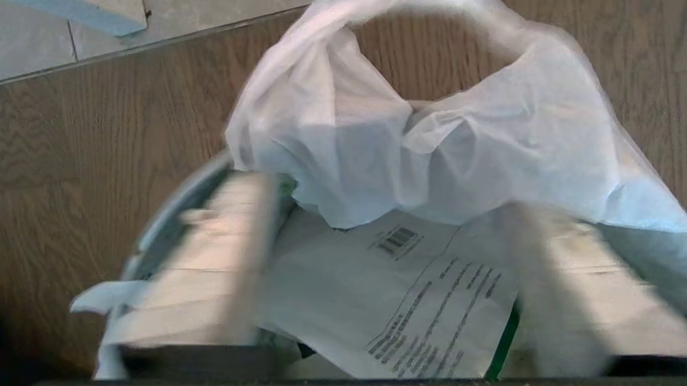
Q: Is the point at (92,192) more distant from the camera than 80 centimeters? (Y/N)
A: N
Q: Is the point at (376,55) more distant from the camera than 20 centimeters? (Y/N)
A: Y
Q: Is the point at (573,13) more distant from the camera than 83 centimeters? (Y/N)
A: N
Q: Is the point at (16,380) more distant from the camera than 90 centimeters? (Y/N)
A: N
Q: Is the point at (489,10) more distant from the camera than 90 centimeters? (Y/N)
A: N
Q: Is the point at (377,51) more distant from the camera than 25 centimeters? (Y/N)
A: Y
